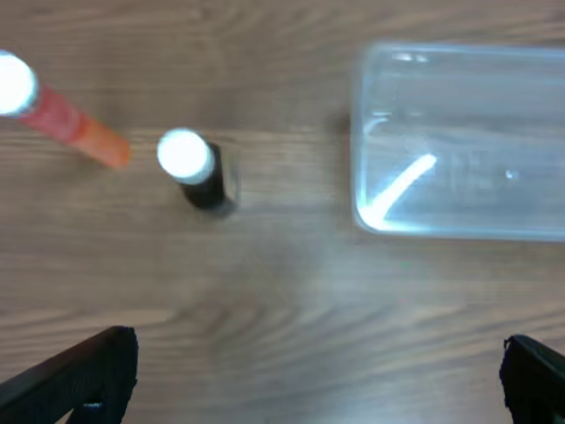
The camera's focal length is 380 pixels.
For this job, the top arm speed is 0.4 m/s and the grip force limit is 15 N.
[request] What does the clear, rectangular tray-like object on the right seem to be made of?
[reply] It seems to be made of clear plastic.
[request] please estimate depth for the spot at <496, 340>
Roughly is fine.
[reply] 318 mm
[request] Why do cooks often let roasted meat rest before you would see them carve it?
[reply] Resting helps the meat hold on to its juices when it is cut.
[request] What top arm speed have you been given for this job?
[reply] The top arm speed I have been given is 0.4 m/s.
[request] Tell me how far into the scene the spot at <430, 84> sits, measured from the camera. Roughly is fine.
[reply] 299 mm
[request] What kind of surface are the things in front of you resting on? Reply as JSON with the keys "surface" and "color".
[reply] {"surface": "wood-grain tabletop", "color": "brown"}
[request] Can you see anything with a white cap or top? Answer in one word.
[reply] Yes
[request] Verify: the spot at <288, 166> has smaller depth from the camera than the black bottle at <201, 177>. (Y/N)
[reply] N
